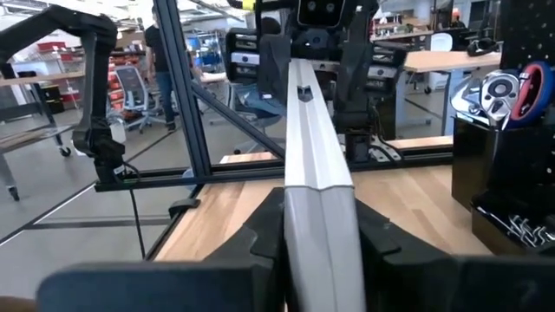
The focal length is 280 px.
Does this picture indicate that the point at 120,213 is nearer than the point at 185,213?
No

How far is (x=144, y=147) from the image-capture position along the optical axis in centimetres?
338.2

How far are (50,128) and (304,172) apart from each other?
3.94m

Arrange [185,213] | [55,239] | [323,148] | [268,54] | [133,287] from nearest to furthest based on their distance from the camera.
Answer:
[133,287]
[323,148]
[268,54]
[185,213]
[55,239]

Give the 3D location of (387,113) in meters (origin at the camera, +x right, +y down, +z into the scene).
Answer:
(1.059, -0.385, 2.678)

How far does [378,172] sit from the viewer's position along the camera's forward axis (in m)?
0.60

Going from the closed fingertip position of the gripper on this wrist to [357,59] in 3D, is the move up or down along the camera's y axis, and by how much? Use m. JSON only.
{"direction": "up", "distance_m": 0.105}

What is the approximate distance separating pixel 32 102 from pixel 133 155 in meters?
1.33

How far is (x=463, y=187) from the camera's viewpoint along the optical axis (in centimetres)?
41.2

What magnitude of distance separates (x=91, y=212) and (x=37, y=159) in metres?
2.15

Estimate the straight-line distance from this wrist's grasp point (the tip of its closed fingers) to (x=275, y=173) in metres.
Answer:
0.52

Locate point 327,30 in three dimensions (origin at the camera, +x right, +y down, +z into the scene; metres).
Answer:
(0.050, -0.122, 0.276)

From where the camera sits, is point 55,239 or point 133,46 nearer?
point 55,239

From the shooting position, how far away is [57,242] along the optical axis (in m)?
1.71

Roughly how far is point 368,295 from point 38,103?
4085mm

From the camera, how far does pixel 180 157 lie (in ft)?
9.56

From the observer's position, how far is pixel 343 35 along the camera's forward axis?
27.8cm

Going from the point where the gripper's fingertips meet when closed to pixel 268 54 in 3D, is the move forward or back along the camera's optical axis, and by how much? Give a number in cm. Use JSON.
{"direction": "forward", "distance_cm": 15.1}

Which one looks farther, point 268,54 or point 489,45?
point 489,45

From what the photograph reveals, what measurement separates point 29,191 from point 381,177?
3153 millimetres

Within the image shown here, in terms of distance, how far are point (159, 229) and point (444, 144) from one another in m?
1.59

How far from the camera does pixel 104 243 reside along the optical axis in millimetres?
1638

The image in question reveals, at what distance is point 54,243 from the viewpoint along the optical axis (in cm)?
169.1

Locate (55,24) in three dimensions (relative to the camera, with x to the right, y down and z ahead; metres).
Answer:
(-0.463, -0.272, 0.583)

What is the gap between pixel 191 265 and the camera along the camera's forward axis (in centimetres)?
3.5

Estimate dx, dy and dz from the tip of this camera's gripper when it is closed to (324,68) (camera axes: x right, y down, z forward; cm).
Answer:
(3.8, -10.5, 17.5)

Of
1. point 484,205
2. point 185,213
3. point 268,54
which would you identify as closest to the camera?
point 268,54
